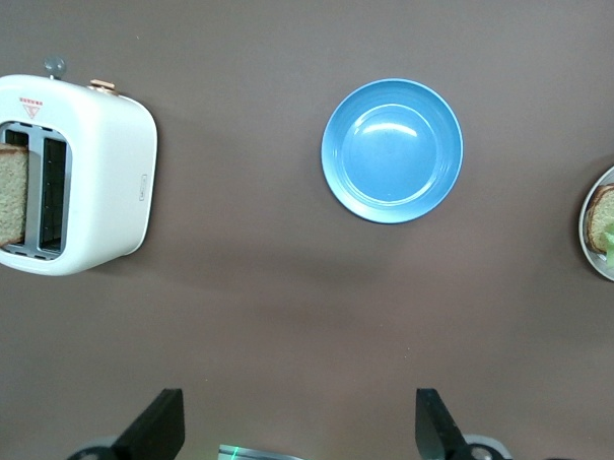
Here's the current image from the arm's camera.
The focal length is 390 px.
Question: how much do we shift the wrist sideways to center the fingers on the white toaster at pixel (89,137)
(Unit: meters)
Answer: left by 0.252 meters

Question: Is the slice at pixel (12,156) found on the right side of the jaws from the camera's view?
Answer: no

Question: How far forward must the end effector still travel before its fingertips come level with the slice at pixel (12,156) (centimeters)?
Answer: roughly 26.8 centimeters

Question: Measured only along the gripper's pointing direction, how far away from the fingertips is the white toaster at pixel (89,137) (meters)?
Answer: roughly 0.281 meters

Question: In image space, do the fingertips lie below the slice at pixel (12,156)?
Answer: yes

